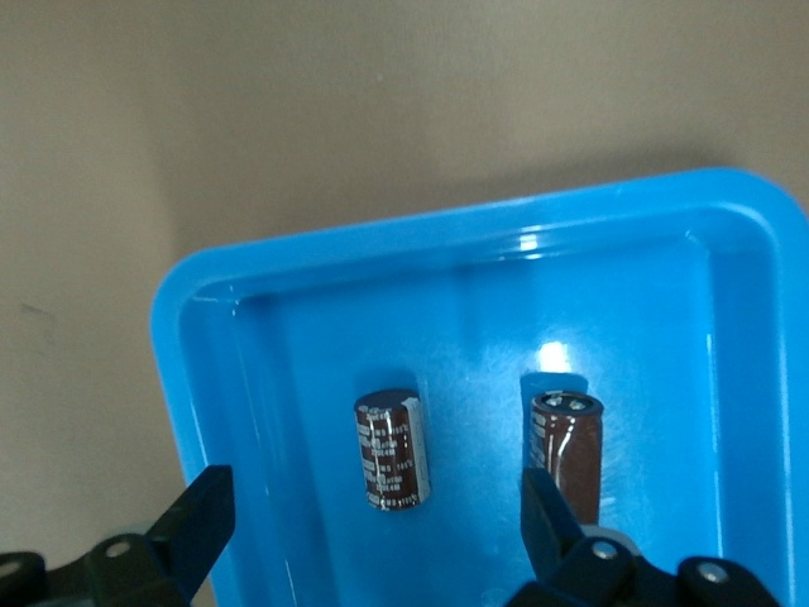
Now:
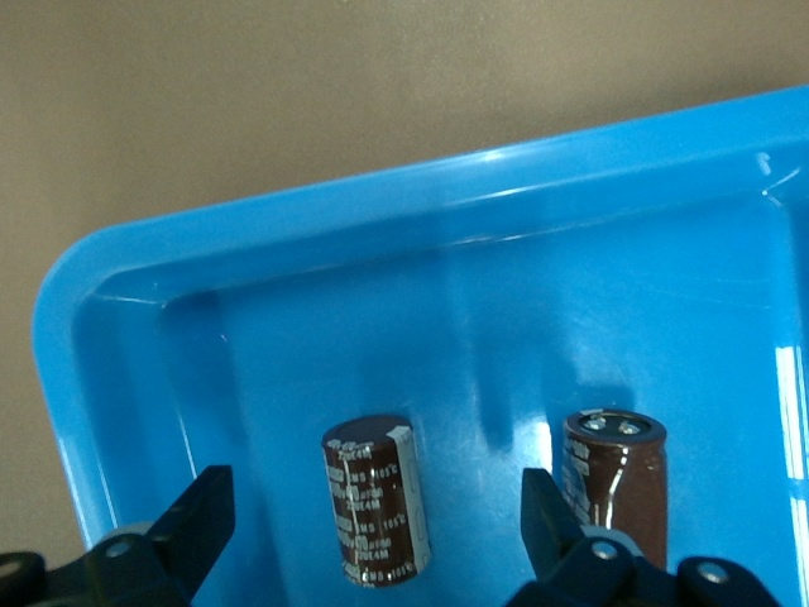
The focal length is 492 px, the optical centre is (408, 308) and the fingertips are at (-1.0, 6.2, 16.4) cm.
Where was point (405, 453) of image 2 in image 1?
[413, 417]
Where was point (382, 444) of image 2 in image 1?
[397, 410]
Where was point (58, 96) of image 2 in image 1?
[160, 141]
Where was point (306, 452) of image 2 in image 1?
[342, 413]
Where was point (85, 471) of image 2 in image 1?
[184, 419]
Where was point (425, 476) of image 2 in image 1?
[428, 434]
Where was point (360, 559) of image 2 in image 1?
[380, 490]
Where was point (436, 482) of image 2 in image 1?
[436, 439]
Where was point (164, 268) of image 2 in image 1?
[243, 279]
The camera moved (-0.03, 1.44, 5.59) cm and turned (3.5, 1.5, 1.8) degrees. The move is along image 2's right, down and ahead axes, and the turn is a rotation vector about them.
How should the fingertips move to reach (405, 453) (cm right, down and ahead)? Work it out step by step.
Match in image 1: (413, 417)
Lens distortion: small
Without the rotation = (413, 417) rotated by (-3.5, -1.5, -1.8) degrees = (404, 449)
Shift in y = 449 - 453 = -4 px, too small to triangulate
Depth ≈ 14.9 cm
Right of the camera = (x - centre x) * depth / focal length = (405 - 408) * 14.9 / 492 = -0.1 cm
Down from the camera = (y - centre y) * depth / focal length = (453 - 308) * 14.9 / 492 = 4.4 cm
Offset = (right, down, depth) - fingertips = (-0.1, 4.4, 14.9) - (-1.0, 6.2, 16.4) = (0.9, -1.8, -1.5) cm
Between the fingers? no
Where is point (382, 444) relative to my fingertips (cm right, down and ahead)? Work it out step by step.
Match in image 1: (397, 410)
Lens distortion: small
Without the rotation = (397, 410) rotated by (-3.5, -1.5, -1.8) degrees = (388, 442)
Shift in x = 388 - 382 = 6 px, too small to triangulate
Depth ≈ 14.5 cm
Right of the camera = (x - centre x) * depth / focal length = (382 - 408) * 14.5 / 492 = -0.8 cm
Down from the camera = (y - centre y) * depth / focal length = (444 - 308) * 14.5 / 492 = 4.0 cm
Offset = (right, down, depth) - fingertips = (-0.8, 4.0, 14.5) - (-1.0, 6.2, 16.4) = (0.2, -2.2, -1.9) cm
Between the fingers? no
